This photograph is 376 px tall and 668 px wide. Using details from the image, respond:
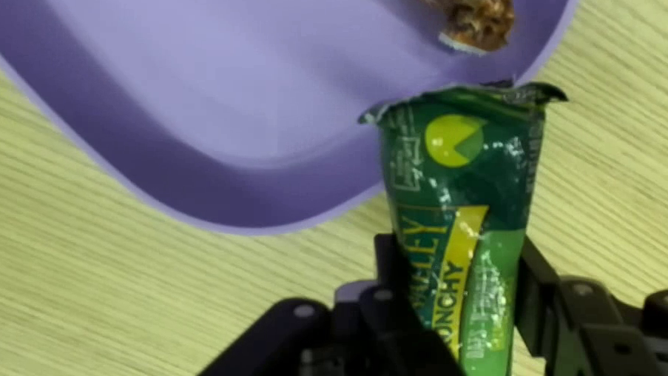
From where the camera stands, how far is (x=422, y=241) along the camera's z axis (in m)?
0.137

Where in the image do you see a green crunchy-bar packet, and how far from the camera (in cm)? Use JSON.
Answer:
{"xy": [459, 172], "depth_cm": 12.9}

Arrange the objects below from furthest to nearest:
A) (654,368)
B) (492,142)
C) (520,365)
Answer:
(520,365)
(492,142)
(654,368)

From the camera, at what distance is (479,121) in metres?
0.124

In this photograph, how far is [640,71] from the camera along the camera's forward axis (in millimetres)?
209

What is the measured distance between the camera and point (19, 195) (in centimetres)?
22.9

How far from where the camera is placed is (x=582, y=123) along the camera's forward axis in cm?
21.7

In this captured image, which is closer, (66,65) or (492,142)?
(492,142)

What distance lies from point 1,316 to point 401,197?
0.700ft

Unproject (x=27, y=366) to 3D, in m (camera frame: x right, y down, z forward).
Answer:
(-0.147, 0.086, 0.263)

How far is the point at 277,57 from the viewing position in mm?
205

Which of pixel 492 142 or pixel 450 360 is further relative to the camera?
pixel 492 142

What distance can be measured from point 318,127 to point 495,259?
0.332ft

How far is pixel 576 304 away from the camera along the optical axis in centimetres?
11.4

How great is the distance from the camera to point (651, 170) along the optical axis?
0.736ft

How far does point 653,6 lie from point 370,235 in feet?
0.462

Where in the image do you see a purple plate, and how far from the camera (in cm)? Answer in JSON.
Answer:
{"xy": [193, 60], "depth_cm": 20.6}

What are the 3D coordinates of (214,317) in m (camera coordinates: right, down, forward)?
(-0.056, 0.061, 0.253)

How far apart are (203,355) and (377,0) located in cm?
18.0
